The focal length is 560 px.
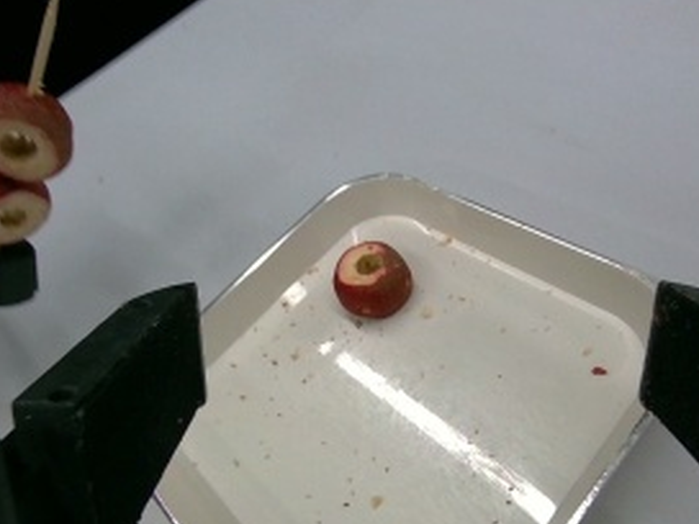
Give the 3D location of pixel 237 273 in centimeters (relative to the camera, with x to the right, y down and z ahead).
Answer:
(-5.1, 0.5, 26.1)

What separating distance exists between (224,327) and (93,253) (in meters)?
0.126

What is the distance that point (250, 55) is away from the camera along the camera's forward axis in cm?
40.7

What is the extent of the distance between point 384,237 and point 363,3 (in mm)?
234

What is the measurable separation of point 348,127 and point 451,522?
21.1 centimetres

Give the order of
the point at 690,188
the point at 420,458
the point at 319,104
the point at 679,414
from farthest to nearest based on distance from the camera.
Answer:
the point at 319,104, the point at 690,188, the point at 420,458, the point at 679,414

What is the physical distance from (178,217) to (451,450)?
0.200 metres

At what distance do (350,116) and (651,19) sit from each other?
161 millimetres

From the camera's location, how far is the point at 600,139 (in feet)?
0.775

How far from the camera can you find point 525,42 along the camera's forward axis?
11.83 inches

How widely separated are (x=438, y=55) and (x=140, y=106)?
0.223 metres

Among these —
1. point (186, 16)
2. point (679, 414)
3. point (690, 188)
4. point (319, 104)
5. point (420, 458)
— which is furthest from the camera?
point (186, 16)

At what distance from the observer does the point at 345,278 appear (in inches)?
8.12

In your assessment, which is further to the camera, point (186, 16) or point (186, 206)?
point (186, 16)

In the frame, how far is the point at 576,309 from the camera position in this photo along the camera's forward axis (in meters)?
0.186

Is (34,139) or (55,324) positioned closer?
(34,139)

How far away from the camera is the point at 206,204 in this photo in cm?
30.5

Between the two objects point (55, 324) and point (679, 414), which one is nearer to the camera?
point (679, 414)

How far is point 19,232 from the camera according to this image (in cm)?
20.6

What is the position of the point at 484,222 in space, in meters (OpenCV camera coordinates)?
(0.051, -0.015, 0.209)

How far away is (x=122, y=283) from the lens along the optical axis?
0.285 m

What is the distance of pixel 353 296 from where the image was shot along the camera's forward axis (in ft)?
0.669

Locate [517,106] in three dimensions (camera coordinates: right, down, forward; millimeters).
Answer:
(82, -75, 269)
